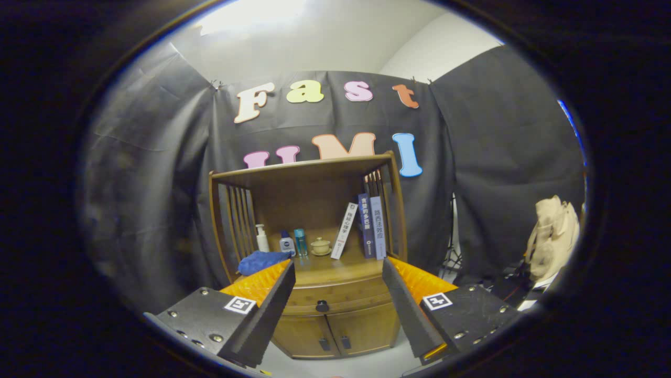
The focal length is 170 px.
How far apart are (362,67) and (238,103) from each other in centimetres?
210.0

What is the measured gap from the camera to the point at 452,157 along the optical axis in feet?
3.313

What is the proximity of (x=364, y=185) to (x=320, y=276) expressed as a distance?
0.505m

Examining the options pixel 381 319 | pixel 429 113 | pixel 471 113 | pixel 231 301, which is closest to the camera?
pixel 231 301

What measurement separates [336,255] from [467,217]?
0.961 metres

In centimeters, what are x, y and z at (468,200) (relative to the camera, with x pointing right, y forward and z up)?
(86.7, 90.9, -3.7)

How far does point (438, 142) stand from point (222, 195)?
1.360 meters

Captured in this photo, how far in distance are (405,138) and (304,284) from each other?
1012mm

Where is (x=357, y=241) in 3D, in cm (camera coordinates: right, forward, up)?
(8.5, 77.7, -24.3)

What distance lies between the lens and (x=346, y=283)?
1.383ft

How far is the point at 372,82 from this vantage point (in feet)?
3.342

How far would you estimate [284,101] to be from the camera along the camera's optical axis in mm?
877

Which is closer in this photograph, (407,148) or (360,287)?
(360,287)

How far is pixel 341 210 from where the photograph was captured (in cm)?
79.2

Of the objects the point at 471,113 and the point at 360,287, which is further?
the point at 471,113

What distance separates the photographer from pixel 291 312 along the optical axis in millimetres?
384

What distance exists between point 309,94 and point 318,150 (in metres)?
0.491

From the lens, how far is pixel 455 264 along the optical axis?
107.1 cm

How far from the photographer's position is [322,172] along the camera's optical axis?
58.5 centimetres

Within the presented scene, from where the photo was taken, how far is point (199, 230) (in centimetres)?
65.9

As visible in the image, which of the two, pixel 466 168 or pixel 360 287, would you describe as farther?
pixel 466 168

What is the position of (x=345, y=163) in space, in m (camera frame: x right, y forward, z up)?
(0.019, 0.479, 0.105)

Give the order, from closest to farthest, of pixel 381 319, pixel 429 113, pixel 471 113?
pixel 381 319 → pixel 471 113 → pixel 429 113
